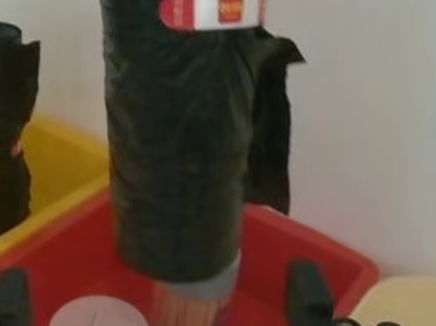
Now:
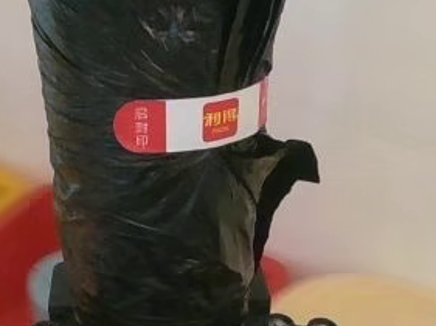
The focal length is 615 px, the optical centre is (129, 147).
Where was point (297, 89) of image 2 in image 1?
[416, 107]
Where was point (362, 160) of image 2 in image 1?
out of view
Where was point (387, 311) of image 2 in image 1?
out of view
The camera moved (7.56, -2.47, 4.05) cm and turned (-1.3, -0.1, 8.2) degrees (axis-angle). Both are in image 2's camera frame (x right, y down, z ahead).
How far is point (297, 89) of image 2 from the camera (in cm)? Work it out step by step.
Match in image 1: (416, 107)
Lens distortion: small
Corrected for the turn = (416, 107) rotated by (1.3, 0.1, -8.2) degrees = (408, 52)
Shift in x = 408 - 297 = 111 px
Pixels from centre = 408 - 129 = 279 px
Depth = (focal length * move right - pixels from centre * move ahead) / shift = (615 * 7.56 - 279 * 4.05) / 111 = (4649.4 - 1129.95) / 111 = 3519.45 / 111 = 31.7 cm
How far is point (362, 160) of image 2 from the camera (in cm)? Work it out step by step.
Match in image 1: out of view, so can't triangulate
Estimated depth: about 30.9 cm
